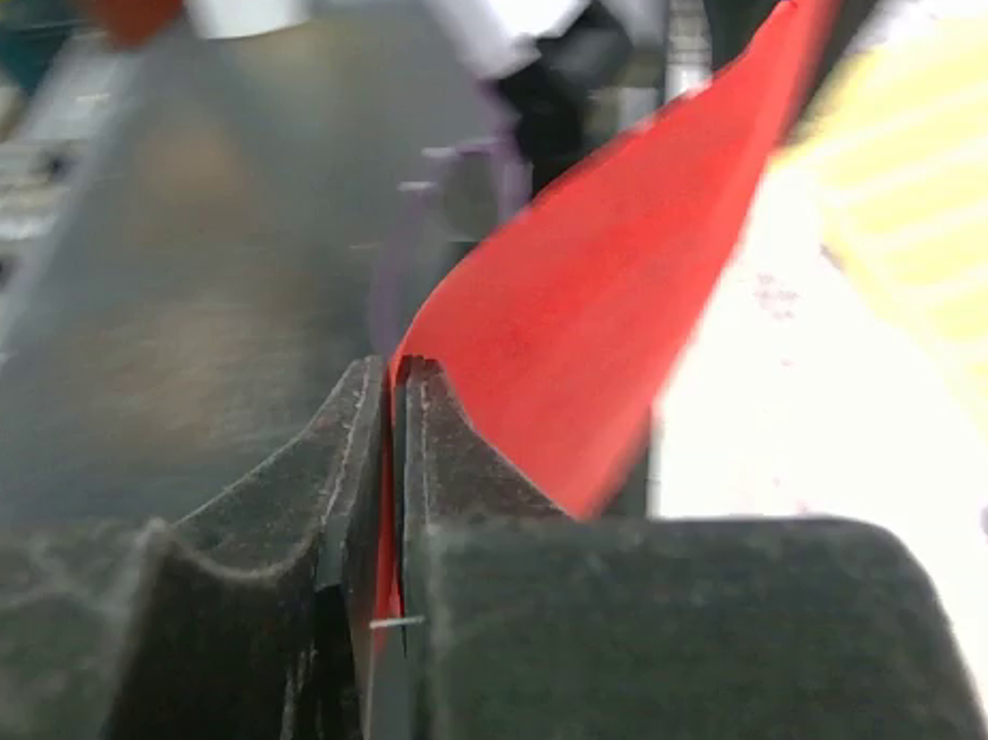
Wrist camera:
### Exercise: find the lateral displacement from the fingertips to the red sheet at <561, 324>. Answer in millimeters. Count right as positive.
+28

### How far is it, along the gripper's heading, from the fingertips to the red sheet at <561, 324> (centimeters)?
0.7

